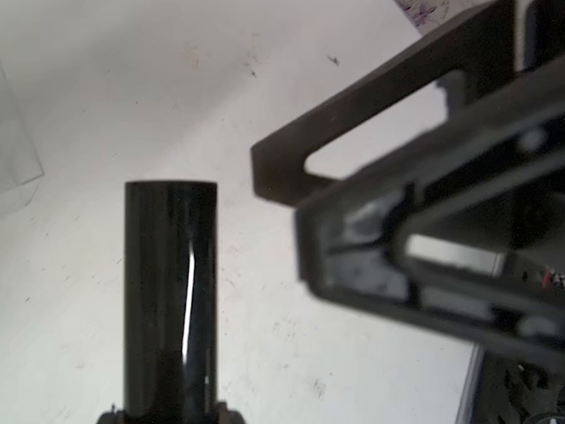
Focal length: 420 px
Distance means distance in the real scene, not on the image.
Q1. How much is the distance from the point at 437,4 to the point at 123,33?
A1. 0.481 meters

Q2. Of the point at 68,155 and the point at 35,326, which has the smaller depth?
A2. the point at 35,326

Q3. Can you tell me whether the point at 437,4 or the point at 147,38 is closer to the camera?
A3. the point at 147,38

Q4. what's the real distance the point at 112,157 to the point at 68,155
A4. 0.026 meters

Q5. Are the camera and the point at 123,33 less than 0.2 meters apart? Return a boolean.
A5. false

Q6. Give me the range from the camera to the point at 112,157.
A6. 0.231 meters

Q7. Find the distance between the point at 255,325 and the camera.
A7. 0.265 meters

